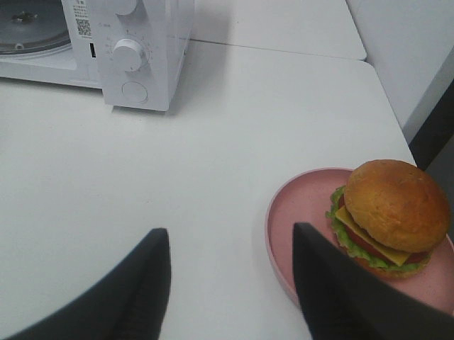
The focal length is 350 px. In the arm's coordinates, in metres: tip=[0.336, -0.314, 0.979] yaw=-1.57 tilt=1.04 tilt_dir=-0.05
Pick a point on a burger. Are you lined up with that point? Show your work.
Burger: at (386, 213)
Spot straight below the gripper: below the picture
Gap right in the picture ≈ 0.176 m
Gap up in the picture ≈ 0.120 m
Picture right, in the arm's axes = (cos(yaw), sin(yaw)) = (cos(-1.57), sin(-1.57)) = (0.001, -1.000)
Picture up, in the arm's axes = (-sin(yaw), cos(yaw)) = (1.000, 0.001)
Move = gap right × picture right + gap up × picture up = 0.176 × (0.001, -1.000) + 0.120 × (1.000, 0.001) = (0.120, -0.176) m
Target = tip + move = (0.336, -0.314) + (0.120, -0.176) = (0.456, -0.490) m
Length of the move = √(0.120² + (-0.176)²) = 0.213 m
Lined up (within 0.02 m)? 0.213 ≥ 0.02, so no
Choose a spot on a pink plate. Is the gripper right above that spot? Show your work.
Pink plate: at (298, 217)
Spot straight below the gripper: below the picture
Gap right in the picture ≈ 0.115 m
Gap up in the picture ≈ 0.153 m
Picture right, in the arm's axes = (cos(yaw), sin(yaw)) = (cos(-1.57), sin(-1.57)) = (0.001, -1.000)
Picture up, in the arm's axes = (-sin(yaw), cos(yaw)) = (1.000, 0.001)
Move = gap right × picture right + gap up × picture up = 0.115 × (0.001, -1.000) + 0.153 × (1.000, 0.001) = (0.153, -0.115) m
Target = tip + move = (0.336, -0.314) + (0.153, -0.115) = (0.489, -0.429) m
Length of the move = √(0.153² + (-0.115)²) = 0.191 m
Lined up (within 0.02 m)? 0.191 ≥ 0.02, so no
